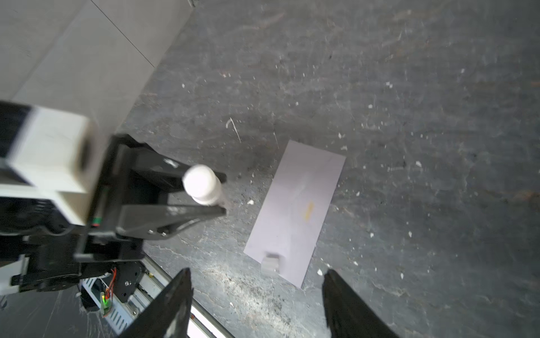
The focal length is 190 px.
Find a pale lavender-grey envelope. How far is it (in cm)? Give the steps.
Position in the image: (291, 216)
Edge pixels: (277, 254), (314, 148)
Size in the image = √((314 - 277)² + (254 - 148)²) = 112 px
Physical size ≈ 19.2 cm
Depth = focal length × physical size / size in the image = 190 × 19.2 / 112 = 32.6 cm
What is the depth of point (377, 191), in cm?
30.7
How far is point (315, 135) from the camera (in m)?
0.368
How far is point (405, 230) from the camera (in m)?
0.281
